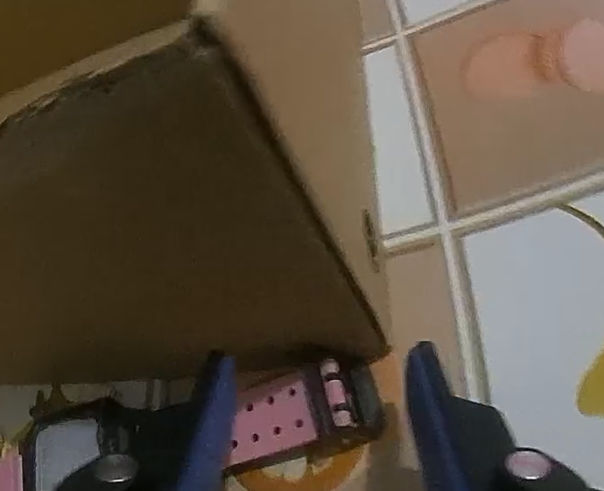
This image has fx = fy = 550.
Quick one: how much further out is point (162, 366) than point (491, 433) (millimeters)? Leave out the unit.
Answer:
58
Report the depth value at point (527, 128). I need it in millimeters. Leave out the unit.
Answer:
155
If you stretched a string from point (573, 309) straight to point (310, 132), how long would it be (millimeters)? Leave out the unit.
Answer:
81
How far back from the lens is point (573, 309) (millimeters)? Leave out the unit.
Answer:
125
